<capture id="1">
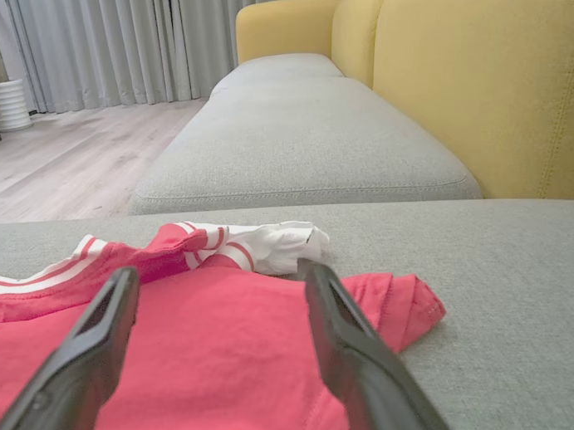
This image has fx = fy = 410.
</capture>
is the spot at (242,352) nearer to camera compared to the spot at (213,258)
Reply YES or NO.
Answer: YES
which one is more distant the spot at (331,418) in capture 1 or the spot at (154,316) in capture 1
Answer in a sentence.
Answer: The farther one is the spot at (154,316) in capture 1.
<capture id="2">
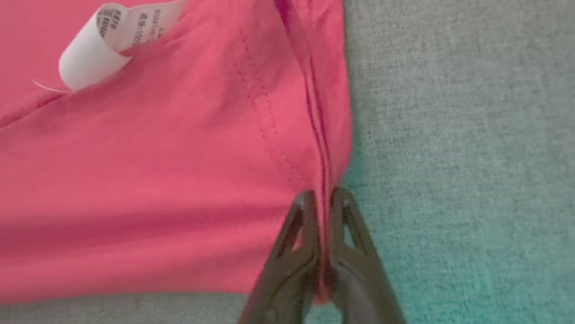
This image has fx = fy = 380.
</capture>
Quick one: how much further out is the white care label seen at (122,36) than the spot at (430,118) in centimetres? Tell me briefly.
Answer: About 2.7 cm.
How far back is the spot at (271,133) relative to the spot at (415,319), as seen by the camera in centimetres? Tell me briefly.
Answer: 2.5 cm farther.
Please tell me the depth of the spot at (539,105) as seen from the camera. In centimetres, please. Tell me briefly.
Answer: 10.5 cm, roughly.
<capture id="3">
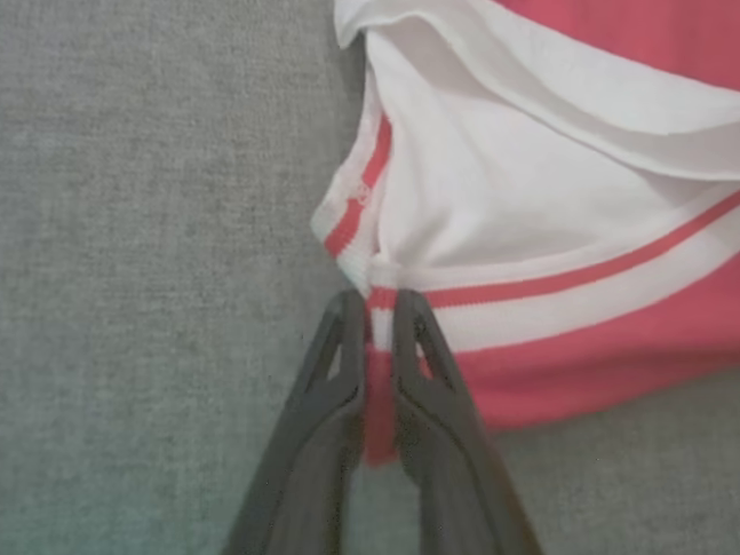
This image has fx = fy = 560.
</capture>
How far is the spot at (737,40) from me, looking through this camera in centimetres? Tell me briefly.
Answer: 20.2 cm or so.
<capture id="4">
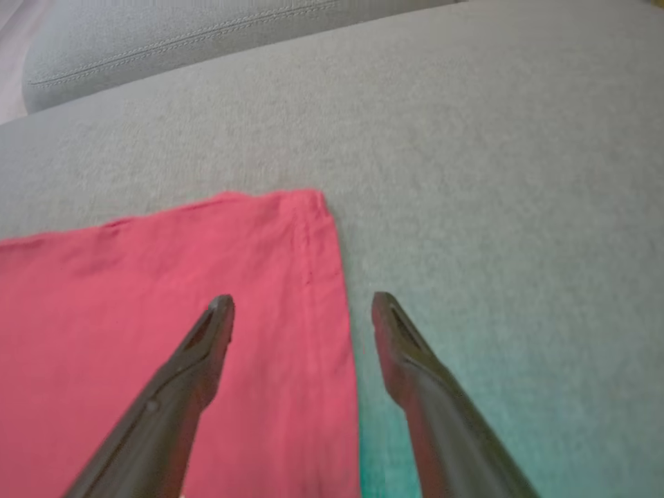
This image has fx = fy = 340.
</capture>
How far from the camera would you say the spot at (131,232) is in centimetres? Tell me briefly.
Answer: Looks like 15.7 cm.
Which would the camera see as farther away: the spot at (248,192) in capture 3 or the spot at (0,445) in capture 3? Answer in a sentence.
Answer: I'd go with the spot at (248,192) in capture 3.
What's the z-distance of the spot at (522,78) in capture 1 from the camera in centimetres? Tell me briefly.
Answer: Around 61.4 cm.
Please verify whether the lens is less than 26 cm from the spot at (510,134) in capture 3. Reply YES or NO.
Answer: YES
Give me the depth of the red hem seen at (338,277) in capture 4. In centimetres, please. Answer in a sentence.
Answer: Its depth is about 13.7 cm.
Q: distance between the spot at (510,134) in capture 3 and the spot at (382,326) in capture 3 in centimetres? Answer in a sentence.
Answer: It's about 6.6 cm.
